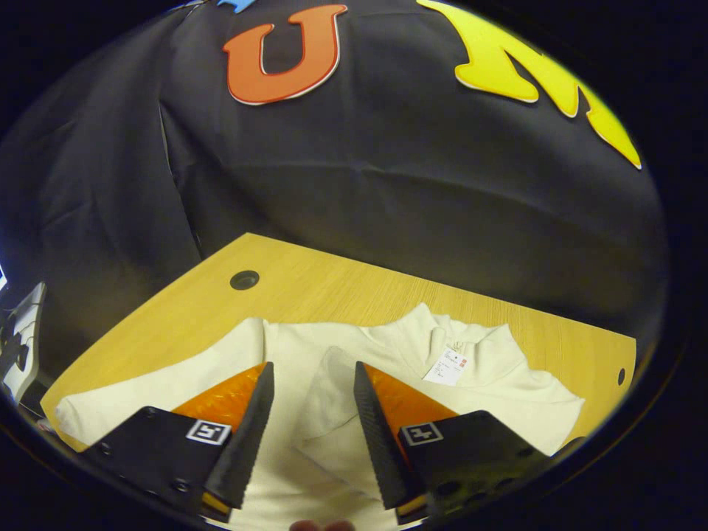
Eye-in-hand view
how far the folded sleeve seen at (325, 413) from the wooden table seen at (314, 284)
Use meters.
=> ~0.241 m
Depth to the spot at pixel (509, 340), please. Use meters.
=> ~0.276 m
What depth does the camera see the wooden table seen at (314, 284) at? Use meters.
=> ~0.394 m
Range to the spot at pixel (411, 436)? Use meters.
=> ~0.064 m
